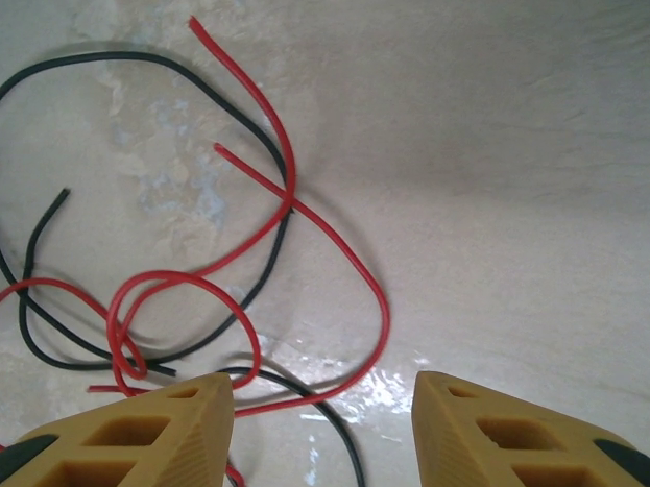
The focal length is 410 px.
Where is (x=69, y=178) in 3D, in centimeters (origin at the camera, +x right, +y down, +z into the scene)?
(-12.0, -3.0, 19.1)

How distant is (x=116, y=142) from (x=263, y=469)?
0.165 meters

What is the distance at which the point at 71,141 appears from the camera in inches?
7.36

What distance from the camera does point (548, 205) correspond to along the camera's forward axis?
14.4 cm

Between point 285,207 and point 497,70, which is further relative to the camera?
point 285,207

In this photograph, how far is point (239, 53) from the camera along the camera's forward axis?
0.161 metres

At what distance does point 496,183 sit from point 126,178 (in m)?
0.155

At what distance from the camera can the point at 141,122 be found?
0.177 m

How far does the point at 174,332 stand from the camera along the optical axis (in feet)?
0.626

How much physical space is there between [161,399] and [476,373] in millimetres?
124

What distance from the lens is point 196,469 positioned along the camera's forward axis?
7.0 centimetres

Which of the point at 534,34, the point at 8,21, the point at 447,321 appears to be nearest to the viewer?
the point at 534,34

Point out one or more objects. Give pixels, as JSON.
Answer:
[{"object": "red cable", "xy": [357, 269]}, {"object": "black cable", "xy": [146, 57]}]

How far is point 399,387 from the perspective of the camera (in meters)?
0.169

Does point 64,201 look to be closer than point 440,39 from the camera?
No

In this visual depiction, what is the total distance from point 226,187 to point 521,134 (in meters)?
0.114

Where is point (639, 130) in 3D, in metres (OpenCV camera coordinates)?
(0.102, -0.037, 0.133)

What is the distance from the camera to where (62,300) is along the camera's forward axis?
204 millimetres
